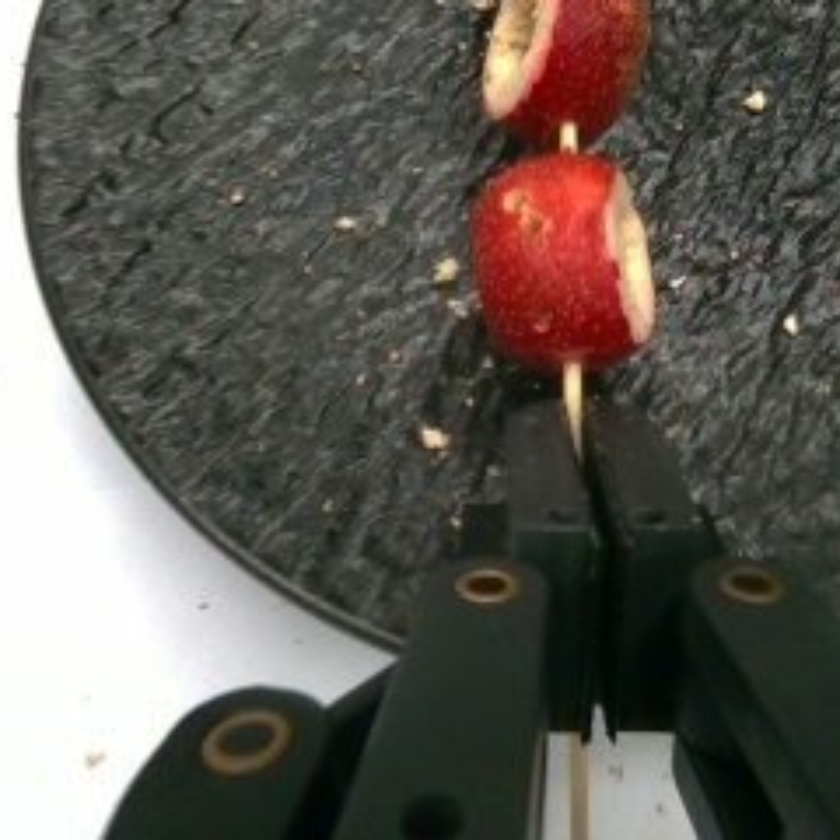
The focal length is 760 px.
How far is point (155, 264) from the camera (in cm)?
12.5
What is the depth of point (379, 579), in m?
0.11
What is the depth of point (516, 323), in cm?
9.6
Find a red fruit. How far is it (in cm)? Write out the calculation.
Pixel: (561, 264)
Edges: (563, 155), (563, 365)
Apparent size = 365 - 155 = 210 px
True size ≈ 2.6 cm
Depth = focal length · true size / apparent size = 760 · 2.6 / 210 = 9.4 cm
